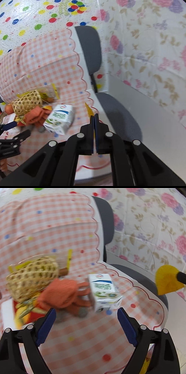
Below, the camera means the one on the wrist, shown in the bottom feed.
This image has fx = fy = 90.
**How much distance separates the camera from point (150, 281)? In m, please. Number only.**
0.304

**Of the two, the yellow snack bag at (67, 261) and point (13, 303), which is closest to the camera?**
point (13, 303)

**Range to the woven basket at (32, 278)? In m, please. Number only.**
0.156

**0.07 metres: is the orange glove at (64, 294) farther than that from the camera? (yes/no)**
yes

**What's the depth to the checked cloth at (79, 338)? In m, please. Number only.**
0.138

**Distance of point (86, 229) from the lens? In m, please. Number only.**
0.307

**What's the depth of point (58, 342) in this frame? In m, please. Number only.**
0.122

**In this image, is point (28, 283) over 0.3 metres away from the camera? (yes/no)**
no

